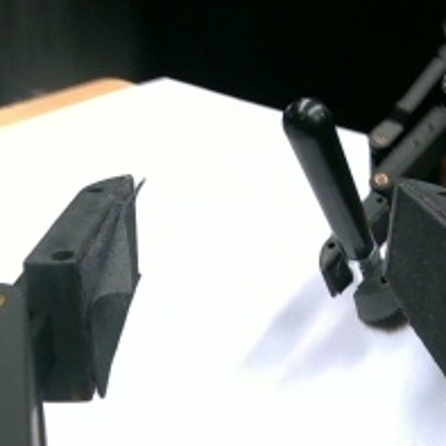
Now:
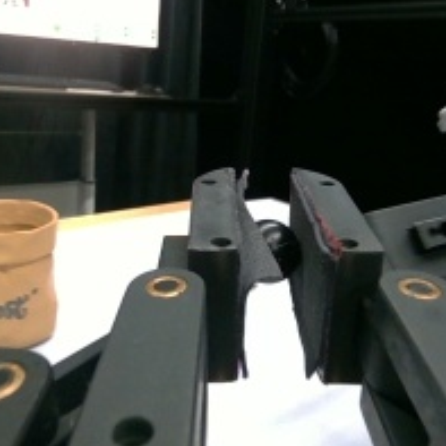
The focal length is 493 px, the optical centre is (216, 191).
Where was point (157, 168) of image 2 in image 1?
[22, 33]
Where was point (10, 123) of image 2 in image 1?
out of view
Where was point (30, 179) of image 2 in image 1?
out of view
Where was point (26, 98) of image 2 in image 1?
out of view
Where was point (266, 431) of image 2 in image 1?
[220, 338]
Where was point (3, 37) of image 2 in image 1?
out of view
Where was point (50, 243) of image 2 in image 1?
out of view
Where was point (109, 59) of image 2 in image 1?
out of view
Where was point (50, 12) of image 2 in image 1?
out of view
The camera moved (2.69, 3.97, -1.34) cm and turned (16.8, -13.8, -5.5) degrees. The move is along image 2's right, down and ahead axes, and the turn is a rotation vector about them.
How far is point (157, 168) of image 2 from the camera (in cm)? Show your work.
In image 1: (22, 33)
Lens distortion: small
With the camera's turn undone = (22, 33) rotated by (-16.8, 13.8, 5.5) degrees = (164, 177)
Parallax in y = 177 - 168 = 9 px, too small to triangulate
Estimated depth ≈ 249.4 cm
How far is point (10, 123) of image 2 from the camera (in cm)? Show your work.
In image 1: out of view, so can't triangulate
Estimated depth ≈ 183.4 cm
